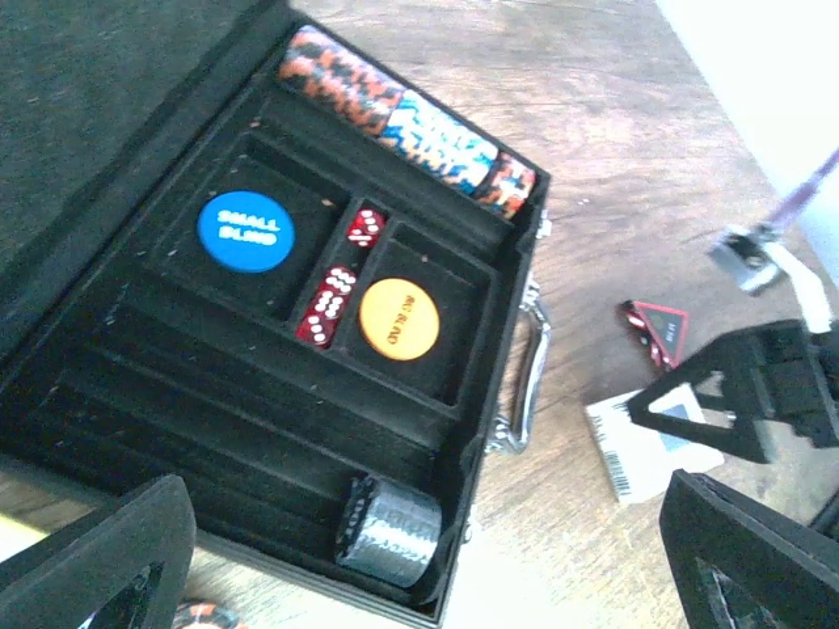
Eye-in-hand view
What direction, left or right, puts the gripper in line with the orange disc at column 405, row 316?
left
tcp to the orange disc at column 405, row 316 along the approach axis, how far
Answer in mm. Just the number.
199
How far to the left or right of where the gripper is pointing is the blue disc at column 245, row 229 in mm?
left 96
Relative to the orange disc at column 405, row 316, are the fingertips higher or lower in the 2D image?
lower
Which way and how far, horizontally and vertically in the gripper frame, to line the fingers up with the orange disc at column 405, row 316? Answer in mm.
left 12 / down 52
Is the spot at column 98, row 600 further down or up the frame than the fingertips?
down
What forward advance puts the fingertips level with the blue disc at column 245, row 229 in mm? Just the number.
196
